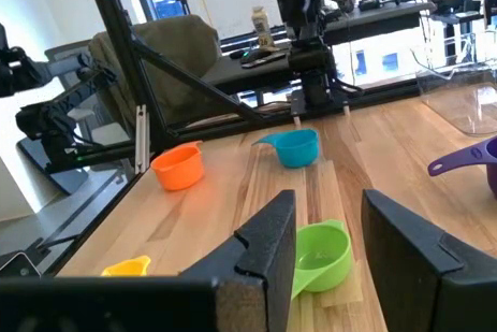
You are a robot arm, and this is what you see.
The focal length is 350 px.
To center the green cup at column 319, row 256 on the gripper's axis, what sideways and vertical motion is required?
0.8 cm right and 17.0 cm down.

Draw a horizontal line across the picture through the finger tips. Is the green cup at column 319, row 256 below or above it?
Below.

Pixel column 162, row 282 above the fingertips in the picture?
No.

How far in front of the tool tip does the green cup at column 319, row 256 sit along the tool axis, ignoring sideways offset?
18.9 cm.

